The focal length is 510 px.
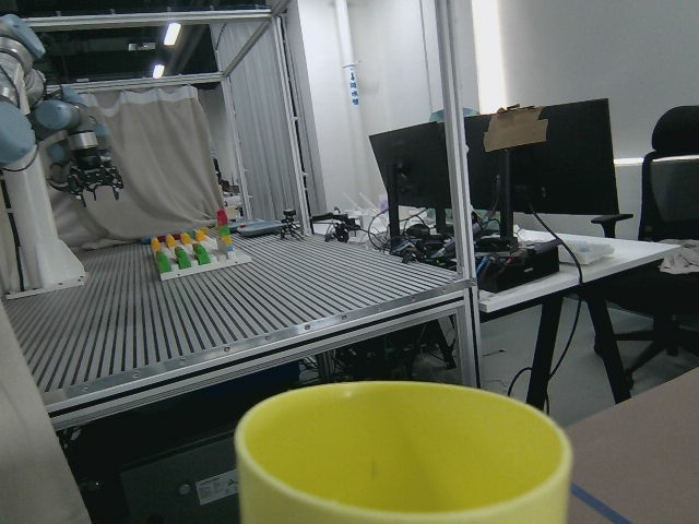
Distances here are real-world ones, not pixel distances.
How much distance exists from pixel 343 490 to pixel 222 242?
5.472 ft

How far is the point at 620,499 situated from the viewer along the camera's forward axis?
380mm

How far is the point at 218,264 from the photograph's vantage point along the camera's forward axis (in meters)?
1.702

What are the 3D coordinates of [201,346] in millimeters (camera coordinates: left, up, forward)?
(275, -152, 942)

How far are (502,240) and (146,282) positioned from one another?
1.114 m

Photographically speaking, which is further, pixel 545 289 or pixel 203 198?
pixel 203 198

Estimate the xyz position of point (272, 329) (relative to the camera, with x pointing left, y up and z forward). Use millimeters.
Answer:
(151, -125, 991)

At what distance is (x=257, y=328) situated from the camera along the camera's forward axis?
39.51 inches

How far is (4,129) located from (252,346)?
2.075 ft

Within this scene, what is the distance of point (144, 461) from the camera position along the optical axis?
1.105 m

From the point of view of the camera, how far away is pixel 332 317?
1.023m

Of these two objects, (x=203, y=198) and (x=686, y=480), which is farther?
(x=203, y=198)

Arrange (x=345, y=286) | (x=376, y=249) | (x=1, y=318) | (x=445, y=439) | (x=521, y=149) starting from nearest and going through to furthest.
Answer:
(x=445, y=439), (x=1, y=318), (x=345, y=286), (x=521, y=149), (x=376, y=249)

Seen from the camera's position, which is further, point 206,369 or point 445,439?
point 206,369

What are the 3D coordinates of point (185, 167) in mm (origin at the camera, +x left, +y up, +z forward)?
(987, 583, 3043)

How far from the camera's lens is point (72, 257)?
180.4 centimetres

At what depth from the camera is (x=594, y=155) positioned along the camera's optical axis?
1.340 m

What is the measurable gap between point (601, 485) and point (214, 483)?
0.970m

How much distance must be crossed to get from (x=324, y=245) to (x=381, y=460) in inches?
67.34

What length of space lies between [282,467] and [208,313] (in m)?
1.066

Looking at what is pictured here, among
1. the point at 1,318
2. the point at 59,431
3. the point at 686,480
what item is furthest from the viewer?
the point at 59,431

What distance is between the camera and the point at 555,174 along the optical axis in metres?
1.466

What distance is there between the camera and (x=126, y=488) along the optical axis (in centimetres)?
109.3
